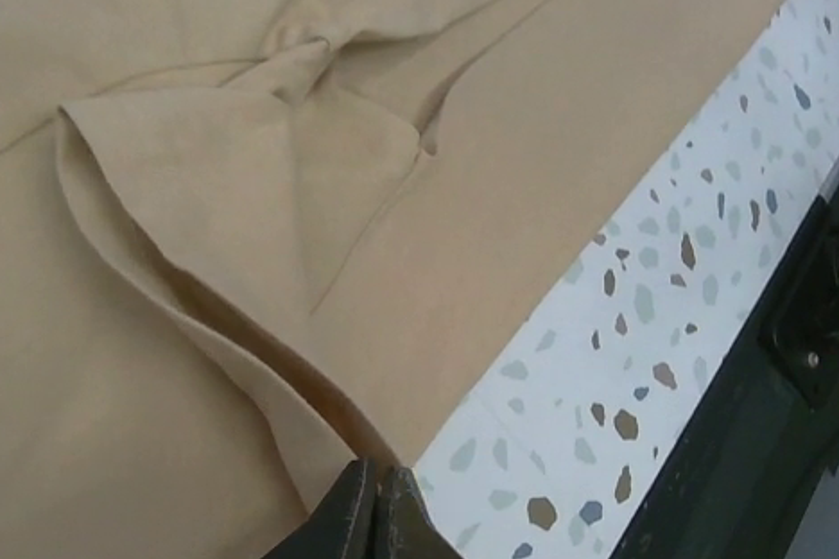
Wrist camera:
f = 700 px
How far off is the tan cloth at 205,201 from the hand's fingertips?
122 millimetres

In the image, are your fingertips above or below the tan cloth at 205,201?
below

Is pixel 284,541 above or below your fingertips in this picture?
below

